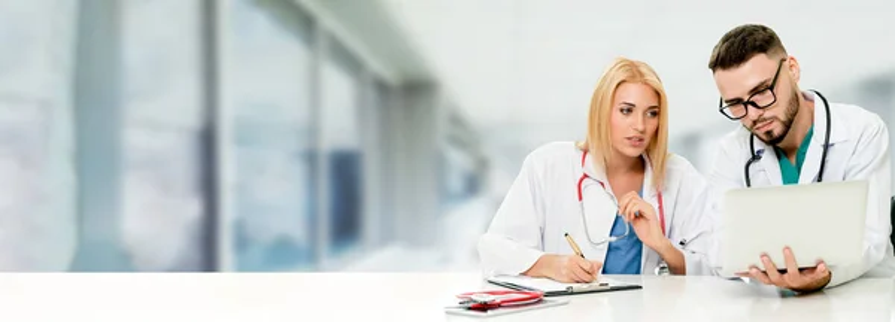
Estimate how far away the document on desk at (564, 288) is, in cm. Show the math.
Edge pixels: (486, 281), (642, 286)
True size ~ 32.9 cm
Size in the image = sqrt((642 - 486)**2 + (286 - 281)**2) = 156 px
Focal length ~ 860 px
Distance from the camera = focal length * true size / size in the image = 860 * 32.9 / 156 = 181.4 cm
